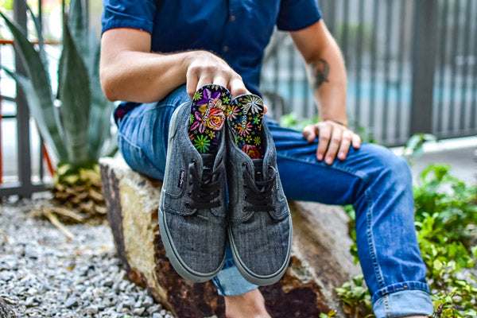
(1) Tell me the distance between the camera and the spot at pixel (366,164).
Solution: approximately 1.44 m
(2) Depth reading at the shoelace @ (258,193)?
Solution: approximately 1.24 m
(3) closest to cam between the spiky green leaf @ (74,99) and the gray sneaker @ (192,203)?
Solution: the gray sneaker
(4) closest to cam between the spot at pixel (247,245) and the spot at pixel (288,185)?
Solution: the spot at pixel (247,245)
(5) I'd like the distance from the camera to the floral patterned insole @ (208,117).
Solution: approximately 1.23 m
(6) Find the depth of the rolled jean cuff @ (232,282).
Solution: approximately 1.33 m
(7) Work out how far the spot at pixel (212,173) is from the camera's viewpoint.
Solution: approximately 1.24 m
